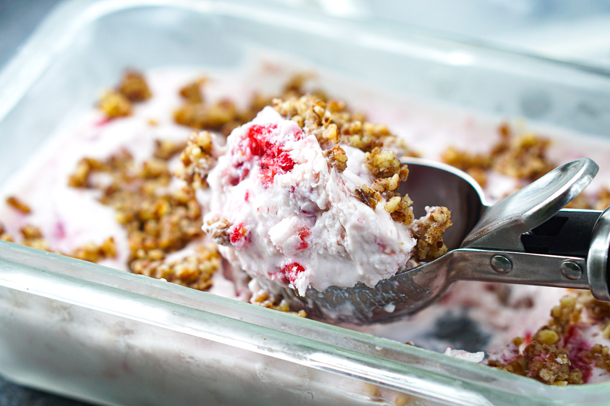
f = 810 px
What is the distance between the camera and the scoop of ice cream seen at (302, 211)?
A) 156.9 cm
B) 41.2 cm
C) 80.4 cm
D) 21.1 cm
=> D) 21.1 cm
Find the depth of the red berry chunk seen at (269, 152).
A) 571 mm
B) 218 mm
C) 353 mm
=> B) 218 mm
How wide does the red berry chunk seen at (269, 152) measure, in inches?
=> 0.6 in.
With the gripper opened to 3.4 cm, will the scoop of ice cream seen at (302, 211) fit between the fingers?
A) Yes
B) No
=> B) No
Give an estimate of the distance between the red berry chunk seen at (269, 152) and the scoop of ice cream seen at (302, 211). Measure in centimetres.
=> 1.9 cm.
